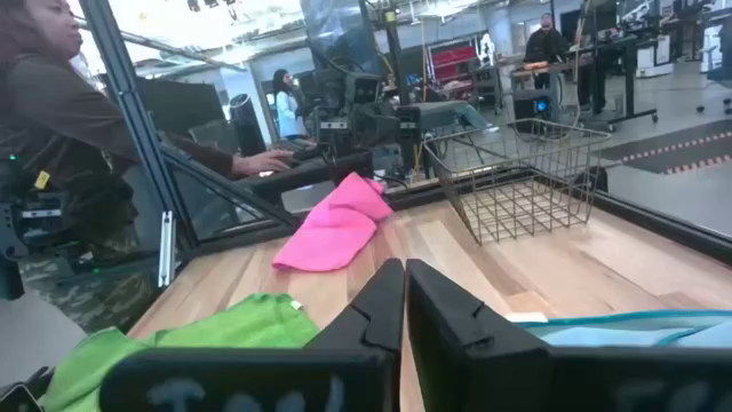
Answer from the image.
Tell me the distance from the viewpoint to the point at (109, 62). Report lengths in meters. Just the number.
0.7

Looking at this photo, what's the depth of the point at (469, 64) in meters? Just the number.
4.5

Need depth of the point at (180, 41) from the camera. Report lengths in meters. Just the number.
4.0

